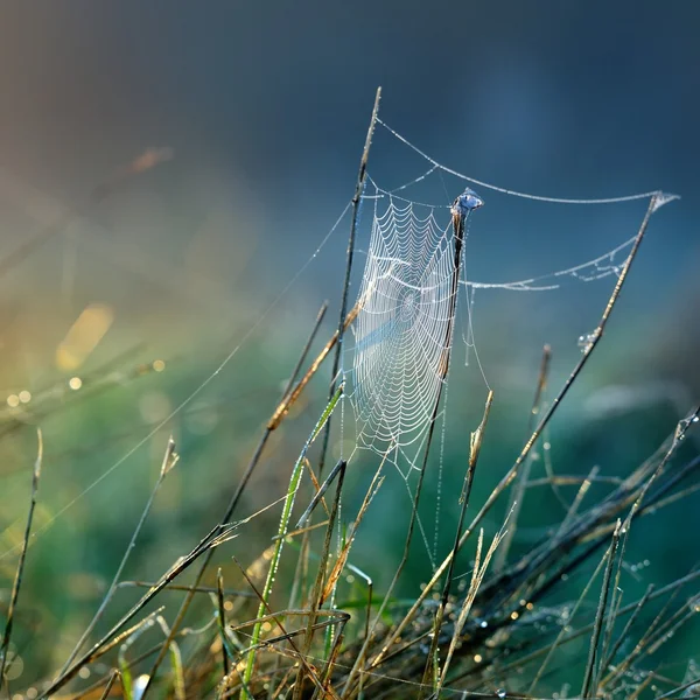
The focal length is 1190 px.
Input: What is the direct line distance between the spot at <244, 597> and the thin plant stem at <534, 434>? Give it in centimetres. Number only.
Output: 24.8
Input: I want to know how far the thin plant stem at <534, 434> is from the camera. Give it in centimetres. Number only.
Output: 60.5
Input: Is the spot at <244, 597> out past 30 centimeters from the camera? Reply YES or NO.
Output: YES
